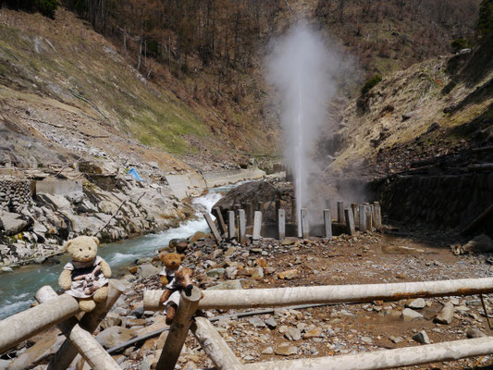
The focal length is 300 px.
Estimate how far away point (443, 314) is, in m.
3.871
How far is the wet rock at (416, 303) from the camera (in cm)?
435.2
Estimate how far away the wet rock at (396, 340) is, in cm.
360.0
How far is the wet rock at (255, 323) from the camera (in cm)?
430.9
